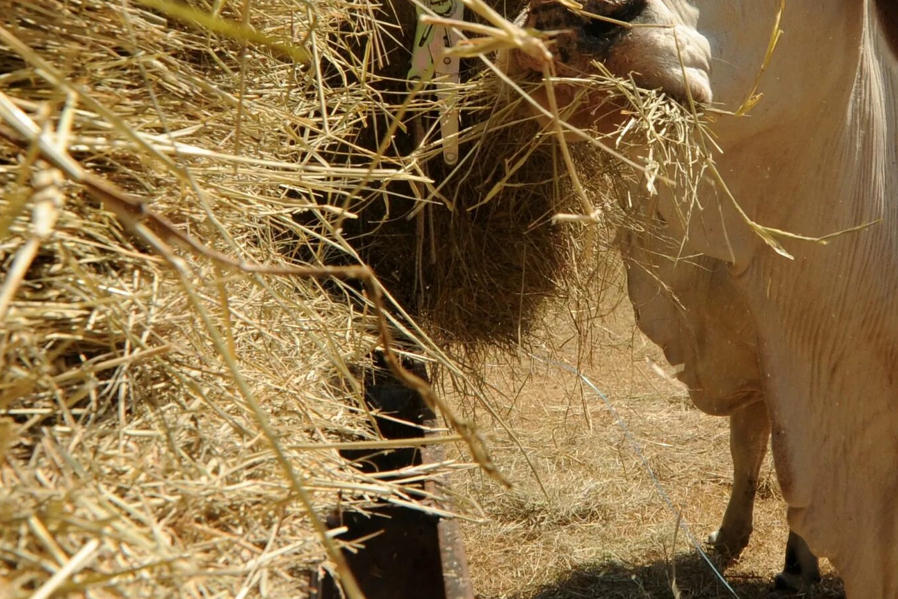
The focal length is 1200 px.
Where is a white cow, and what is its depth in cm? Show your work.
Pixel: (714, 375)
Endpoints: (654, 230), (794, 587)
Apparent span = √((794 - 654)² + (587 - 230)²) = 383 px
Physical span ≈ 77.0 cm
Distance = focal length · physical span / apparent span = 1200 · 77.0 / 383 = 241.3 cm
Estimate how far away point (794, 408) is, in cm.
189.7
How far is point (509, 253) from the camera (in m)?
2.577
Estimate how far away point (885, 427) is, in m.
1.889
